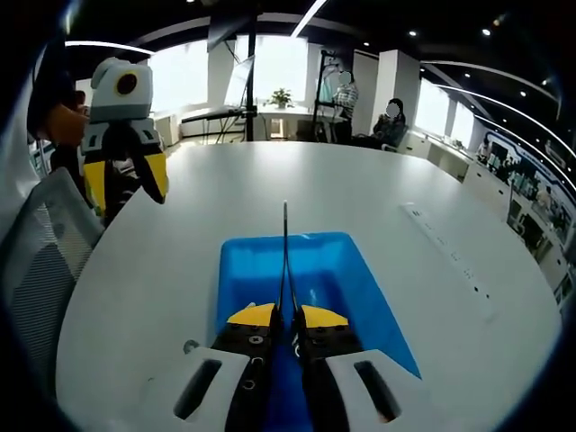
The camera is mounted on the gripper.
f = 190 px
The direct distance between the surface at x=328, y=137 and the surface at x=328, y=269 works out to 88.1 in.
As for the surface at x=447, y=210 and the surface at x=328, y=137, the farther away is the surface at x=328, y=137.
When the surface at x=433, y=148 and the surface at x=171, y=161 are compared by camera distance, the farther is the surface at x=433, y=148.
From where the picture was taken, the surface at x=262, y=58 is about 108.0 in away.
